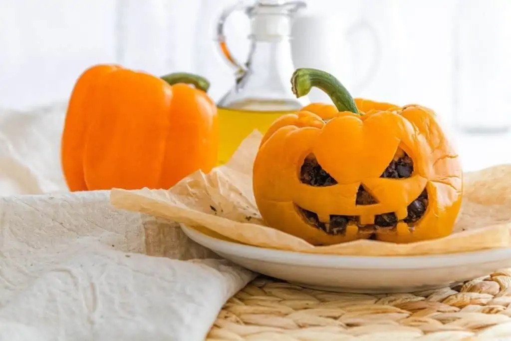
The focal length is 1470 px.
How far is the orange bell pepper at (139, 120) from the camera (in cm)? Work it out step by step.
Edge pixels: (63, 127), (217, 127)
Physical size ≈ 9.9 cm
Size in pixels = 217 - 63 = 154 px
Depth = focal length * physical size / size in pixels = 1470 * 9.9 / 154 = 94.5 cm
